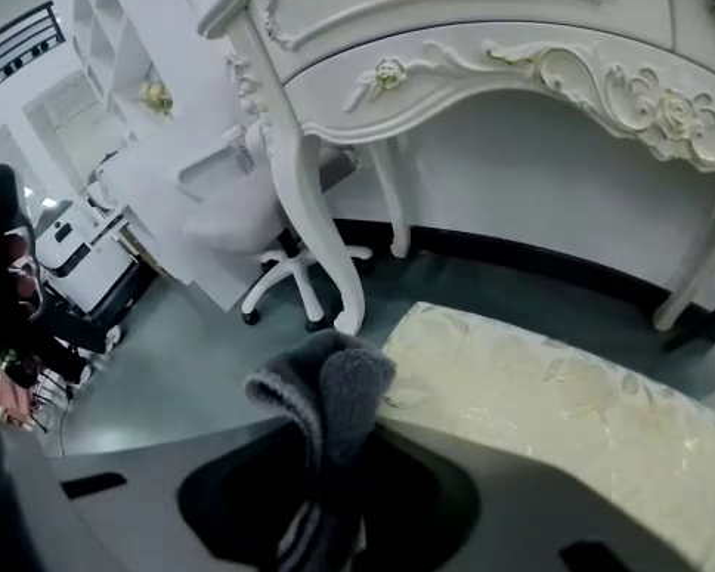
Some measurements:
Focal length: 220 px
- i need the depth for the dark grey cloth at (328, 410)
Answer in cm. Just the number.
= 8.0
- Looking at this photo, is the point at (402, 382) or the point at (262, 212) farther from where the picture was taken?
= point at (262, 212)
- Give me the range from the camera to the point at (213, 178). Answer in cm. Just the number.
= 70.1
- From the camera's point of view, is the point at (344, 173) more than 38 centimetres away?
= yes
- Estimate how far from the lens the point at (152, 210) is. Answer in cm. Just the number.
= 56.3
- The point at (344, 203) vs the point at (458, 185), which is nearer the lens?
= point at (458, 185)
